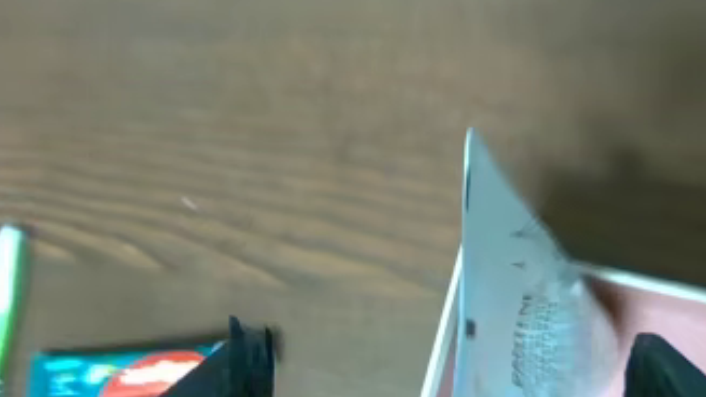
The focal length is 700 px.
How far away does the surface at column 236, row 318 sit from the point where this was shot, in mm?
It's roughly 386 mm from the lens.
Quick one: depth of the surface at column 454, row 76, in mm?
The depth is 373 mm.
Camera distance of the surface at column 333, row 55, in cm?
Roughly 40.5 cm from the viewpoint.
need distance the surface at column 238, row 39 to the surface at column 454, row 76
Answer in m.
Close to 0.141 m.
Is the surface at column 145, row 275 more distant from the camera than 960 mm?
Nope
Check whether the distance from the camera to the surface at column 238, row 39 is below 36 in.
Yep
